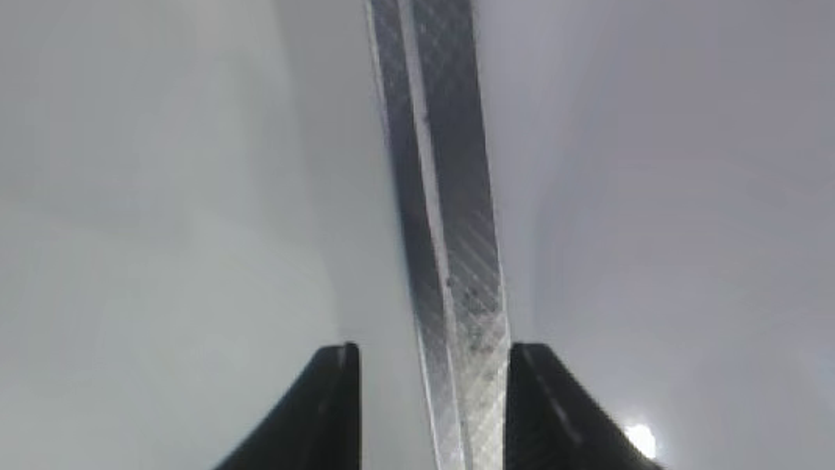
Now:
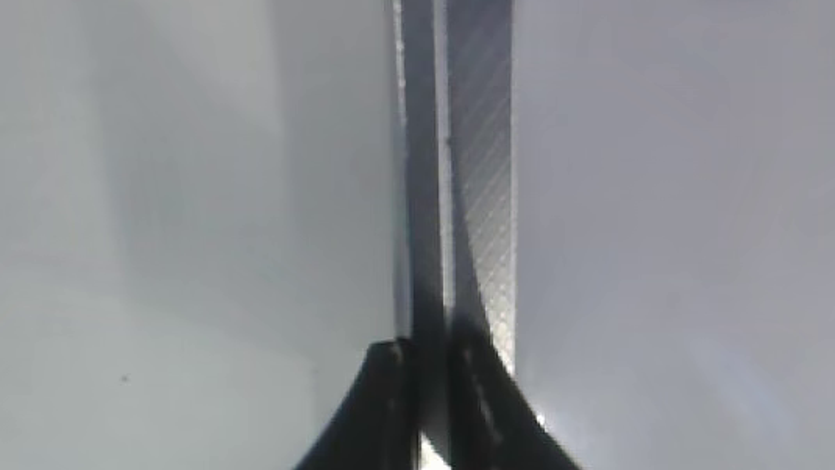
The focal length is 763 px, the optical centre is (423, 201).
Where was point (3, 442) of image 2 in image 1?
[110, 403]
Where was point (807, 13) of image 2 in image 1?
[763, 7]
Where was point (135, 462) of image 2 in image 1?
[215, 420]
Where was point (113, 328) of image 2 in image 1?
[195, 302]
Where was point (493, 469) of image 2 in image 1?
on the gripper
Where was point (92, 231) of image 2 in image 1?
[177, 220]
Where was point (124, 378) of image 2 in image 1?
[205, 345]
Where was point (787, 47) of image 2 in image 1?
[748, 38]
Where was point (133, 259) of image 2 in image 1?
[210, 243]
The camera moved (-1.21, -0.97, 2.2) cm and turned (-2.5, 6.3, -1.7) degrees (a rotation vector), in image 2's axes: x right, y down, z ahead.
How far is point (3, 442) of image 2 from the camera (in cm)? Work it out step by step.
Same point in image 1: (110, 403)
Lens distortion: small
Without the rotation = (110, 403) rotated by (2.5, -6.3, 1.7) degrees = (5, 367)
Disparity in y = 367 - 442 = -75 px
Pixels from centre = 367 - 201 = 166 px
Depth = (focal length × move down - pixels from centre × move ahead) / disparity = (763 × (-0.97) - 166 × 2.2) / (-75) = (-740.11 - 365.2) / (-75) = -1105.31 / (-75) = 14.7 cm
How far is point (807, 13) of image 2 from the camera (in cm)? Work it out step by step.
Same point in image 1: (763, 7)
Lens distortion: small
Without the rotation = (763, 7) rotated by (2.5, -6.3, 1.7) degrees = (676, -11)
Disparity in x = 676 - 807 = -131 px
Pixels from centre = 676 - 423 = 253 px
Depth = (focal length × move right - pixels from centre × move ahead) / disparity = (763 × (-1.21) - 253 × 2.2) / (-131) = (-923.23 - 556.6) / (-131) = -1479.83 / (-131) = 11.3 cm
